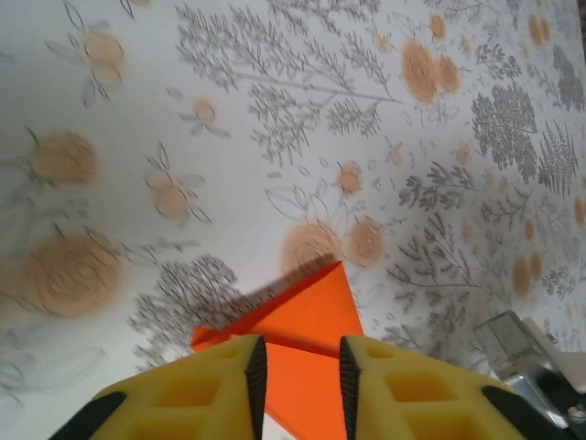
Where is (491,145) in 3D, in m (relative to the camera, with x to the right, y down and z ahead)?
(0.179, -0.069, 0.326)

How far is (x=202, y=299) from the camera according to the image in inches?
5.79

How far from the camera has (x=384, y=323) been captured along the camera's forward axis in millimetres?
214

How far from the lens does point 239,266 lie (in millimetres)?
158

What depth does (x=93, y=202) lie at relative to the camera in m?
0.13

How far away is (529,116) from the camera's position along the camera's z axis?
39.0 cm

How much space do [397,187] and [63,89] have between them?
0.611 feet

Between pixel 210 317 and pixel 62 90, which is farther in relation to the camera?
pixel 210 317

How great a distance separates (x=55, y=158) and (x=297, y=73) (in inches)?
4.77

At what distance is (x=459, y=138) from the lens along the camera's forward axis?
0.949ft

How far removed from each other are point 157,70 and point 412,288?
0.630ft

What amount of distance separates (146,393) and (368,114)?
0.20 meters

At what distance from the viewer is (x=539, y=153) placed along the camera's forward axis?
1.315ft

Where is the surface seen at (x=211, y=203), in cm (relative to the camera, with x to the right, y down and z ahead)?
(-3.6, -0.8, 15.3)

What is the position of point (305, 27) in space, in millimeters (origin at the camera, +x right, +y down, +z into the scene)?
(5, -107, 195)

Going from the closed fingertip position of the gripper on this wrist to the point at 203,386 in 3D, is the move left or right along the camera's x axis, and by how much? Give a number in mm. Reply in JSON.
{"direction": "left", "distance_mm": 20}

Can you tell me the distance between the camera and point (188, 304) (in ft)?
0.47

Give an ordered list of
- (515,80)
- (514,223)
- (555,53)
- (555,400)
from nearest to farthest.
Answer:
(555,400) < (514,223) < (515,80) < (555,53)

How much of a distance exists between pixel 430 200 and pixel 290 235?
0.13 meters

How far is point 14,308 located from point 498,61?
1.381 feet

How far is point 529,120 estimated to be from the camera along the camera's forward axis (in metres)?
0.39

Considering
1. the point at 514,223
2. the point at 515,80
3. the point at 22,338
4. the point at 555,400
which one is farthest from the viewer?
the point at 515,80

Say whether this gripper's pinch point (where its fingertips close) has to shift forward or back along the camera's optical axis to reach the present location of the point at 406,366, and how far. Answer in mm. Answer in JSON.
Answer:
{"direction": "back", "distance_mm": 22}

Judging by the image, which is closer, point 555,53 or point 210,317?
point 210,317

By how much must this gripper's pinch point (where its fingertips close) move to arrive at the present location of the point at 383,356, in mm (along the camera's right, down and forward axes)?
(17, -5, -16)

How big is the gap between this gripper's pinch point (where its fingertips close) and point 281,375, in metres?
0.07

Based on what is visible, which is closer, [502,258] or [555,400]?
[555,400]
